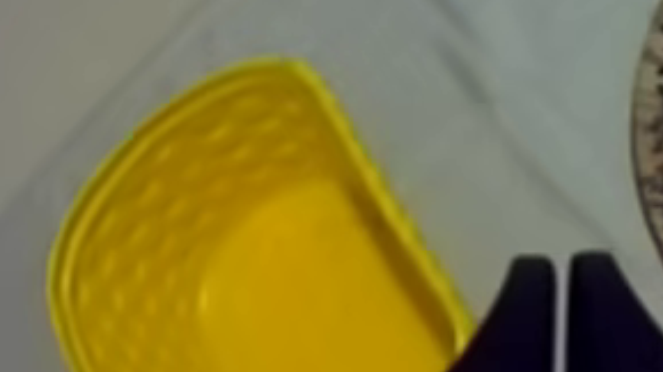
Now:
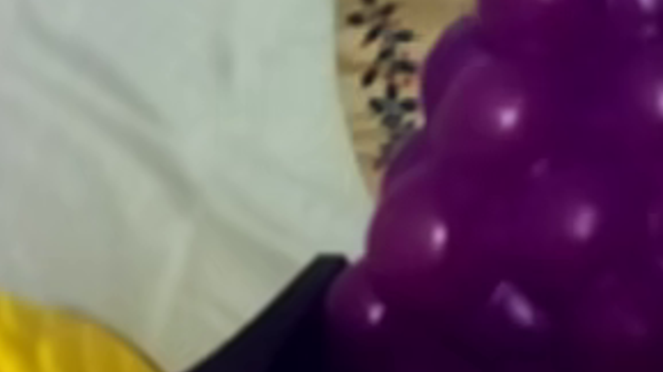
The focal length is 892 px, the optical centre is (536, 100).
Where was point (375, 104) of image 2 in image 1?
[661, 88]
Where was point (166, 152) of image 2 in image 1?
[471, 64]
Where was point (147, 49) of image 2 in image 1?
out of view
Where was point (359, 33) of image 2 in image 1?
out of view
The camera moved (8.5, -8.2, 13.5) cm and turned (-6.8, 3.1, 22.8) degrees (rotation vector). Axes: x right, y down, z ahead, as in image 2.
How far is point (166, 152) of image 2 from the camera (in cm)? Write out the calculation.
Match in image 1: (471, 64)
Lens distortion: too large to triangulate
Estimated depth ~ 37.6 cm
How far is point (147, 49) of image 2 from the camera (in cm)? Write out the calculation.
Match in image 1: out of view, so can't triangulate
Estimated depth ~ 38.8 cm
